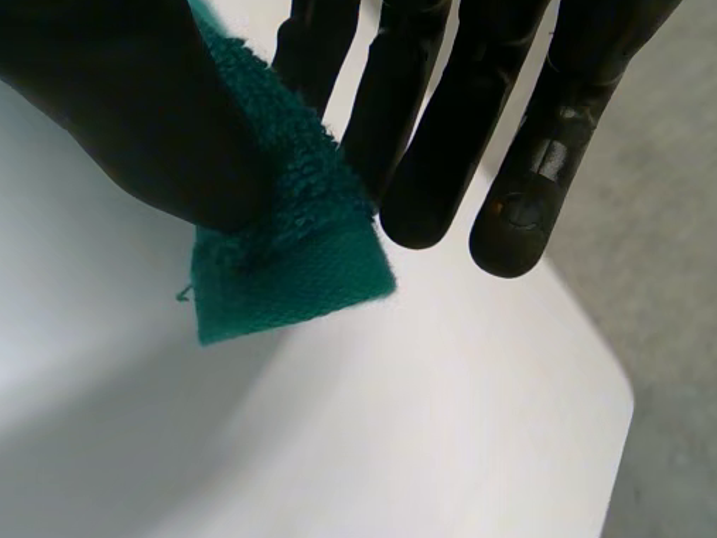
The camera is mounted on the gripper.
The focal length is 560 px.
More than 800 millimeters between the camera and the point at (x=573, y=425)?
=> No
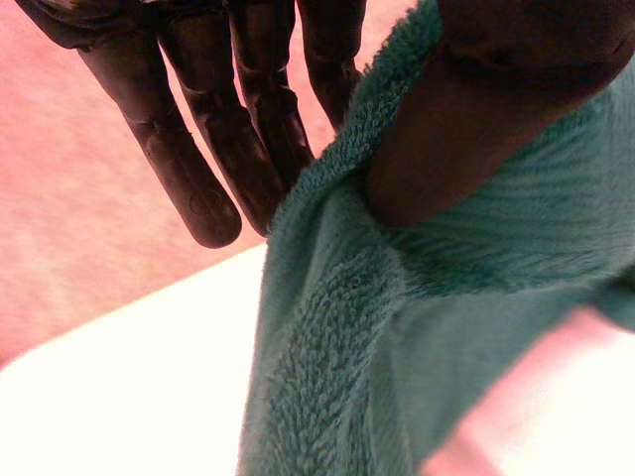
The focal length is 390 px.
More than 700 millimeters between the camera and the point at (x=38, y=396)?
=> No
